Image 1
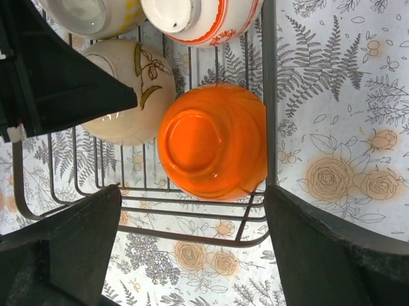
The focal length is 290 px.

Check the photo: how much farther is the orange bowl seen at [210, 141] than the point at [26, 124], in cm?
5.7 cm

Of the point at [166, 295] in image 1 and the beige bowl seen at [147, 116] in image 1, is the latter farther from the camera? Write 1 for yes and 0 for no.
0

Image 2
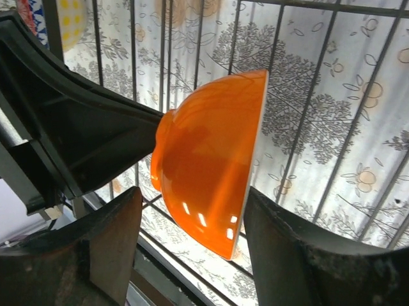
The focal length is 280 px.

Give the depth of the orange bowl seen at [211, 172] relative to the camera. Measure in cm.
12.5 cm

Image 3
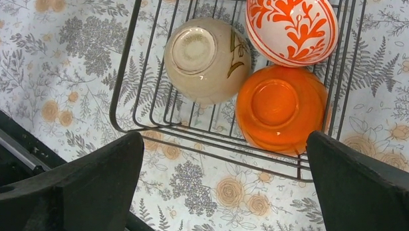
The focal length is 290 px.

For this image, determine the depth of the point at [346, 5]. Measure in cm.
35.5 cm

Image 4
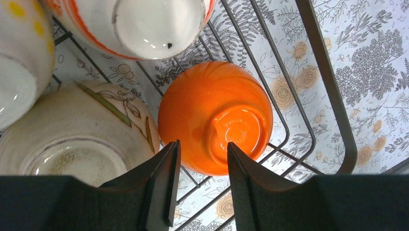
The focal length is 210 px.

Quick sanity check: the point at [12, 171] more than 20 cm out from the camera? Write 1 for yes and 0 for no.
0

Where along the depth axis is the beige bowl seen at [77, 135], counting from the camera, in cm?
12.3 cm

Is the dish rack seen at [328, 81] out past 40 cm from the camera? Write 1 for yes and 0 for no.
0

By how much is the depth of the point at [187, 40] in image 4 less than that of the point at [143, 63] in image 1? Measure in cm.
15.0 cm

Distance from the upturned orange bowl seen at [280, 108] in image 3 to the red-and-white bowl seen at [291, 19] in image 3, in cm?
12.9 cm

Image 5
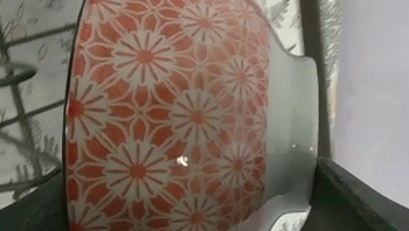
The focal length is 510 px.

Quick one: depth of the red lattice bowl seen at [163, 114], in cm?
10.6 cm

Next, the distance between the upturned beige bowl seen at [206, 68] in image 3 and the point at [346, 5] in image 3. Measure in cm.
20.5 cm

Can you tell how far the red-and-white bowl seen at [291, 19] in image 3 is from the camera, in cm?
35.4 cm

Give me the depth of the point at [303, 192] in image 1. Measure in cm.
28.3 cm

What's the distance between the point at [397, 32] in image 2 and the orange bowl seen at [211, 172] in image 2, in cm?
13.3 cm

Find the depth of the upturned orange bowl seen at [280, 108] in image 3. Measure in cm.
30.5 cm

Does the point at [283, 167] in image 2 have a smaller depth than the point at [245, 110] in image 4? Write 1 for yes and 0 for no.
0

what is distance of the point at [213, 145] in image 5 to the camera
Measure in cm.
10.9 cm

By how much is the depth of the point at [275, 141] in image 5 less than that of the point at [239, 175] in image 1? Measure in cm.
11.5 cm

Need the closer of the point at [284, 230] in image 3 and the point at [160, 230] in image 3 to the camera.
the point at [284, 230] in image 3

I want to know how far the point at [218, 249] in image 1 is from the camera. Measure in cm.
31.8 cm

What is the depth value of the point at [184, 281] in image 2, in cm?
40.1 cm

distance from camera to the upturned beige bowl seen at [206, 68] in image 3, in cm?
33.3 cm

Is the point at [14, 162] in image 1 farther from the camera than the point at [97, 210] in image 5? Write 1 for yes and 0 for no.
1

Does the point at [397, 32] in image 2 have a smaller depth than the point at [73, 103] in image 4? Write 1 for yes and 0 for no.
0

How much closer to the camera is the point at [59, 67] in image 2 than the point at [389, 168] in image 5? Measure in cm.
23.9 cm

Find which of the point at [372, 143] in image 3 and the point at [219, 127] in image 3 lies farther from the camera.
the point at [219, 127] in image 3

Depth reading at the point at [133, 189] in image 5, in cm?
10.5 cm

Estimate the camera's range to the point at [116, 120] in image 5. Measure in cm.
10.4 cm

